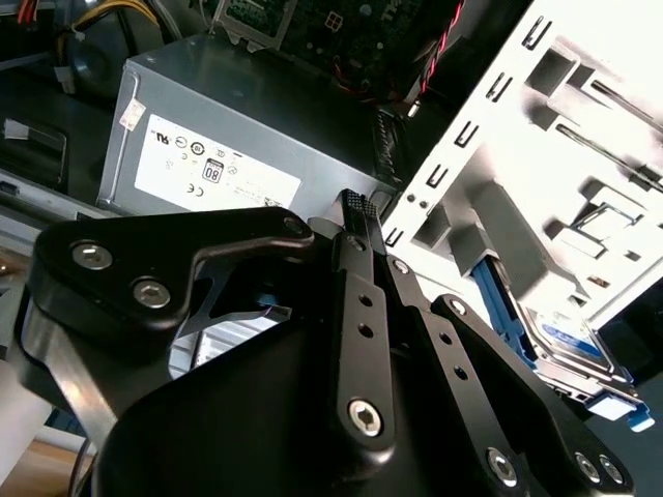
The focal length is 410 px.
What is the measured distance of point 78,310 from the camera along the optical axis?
67 millimetres

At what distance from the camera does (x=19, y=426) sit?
14.57 inches

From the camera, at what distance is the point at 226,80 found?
0.708 feet

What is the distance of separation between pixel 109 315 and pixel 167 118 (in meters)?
0.151

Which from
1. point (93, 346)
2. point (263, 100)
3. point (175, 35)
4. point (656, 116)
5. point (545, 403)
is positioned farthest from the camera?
point (656, 116)

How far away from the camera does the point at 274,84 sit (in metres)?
0.248

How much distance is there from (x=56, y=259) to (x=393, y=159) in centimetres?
20.0

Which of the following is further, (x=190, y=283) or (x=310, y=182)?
(x=310, y=182)

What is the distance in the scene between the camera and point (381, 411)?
6.6 centimetres

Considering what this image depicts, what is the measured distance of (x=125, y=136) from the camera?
0.650ft

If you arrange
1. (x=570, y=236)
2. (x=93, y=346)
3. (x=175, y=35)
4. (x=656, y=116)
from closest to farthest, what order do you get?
(x=93, y=346), (x=175, y=35), (x=656, y=116), (x=570, y=236)

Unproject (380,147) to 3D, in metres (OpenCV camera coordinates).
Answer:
(0.031, -0.061, 0.251)

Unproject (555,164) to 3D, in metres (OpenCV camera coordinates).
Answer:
(0.197, -0.072, 0.355)

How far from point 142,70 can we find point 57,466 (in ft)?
2.382

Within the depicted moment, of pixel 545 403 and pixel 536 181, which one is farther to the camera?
pixel 536 181

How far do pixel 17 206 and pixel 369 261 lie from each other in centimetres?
19.9

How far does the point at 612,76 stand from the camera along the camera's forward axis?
319 mm

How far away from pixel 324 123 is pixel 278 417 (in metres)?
0.196

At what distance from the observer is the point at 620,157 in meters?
0.350

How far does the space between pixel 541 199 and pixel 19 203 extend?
39.2cm

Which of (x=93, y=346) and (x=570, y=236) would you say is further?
(x=570, y=236)

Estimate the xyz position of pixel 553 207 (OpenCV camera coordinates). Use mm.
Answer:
(208, -36, 378)

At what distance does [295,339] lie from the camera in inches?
3.34
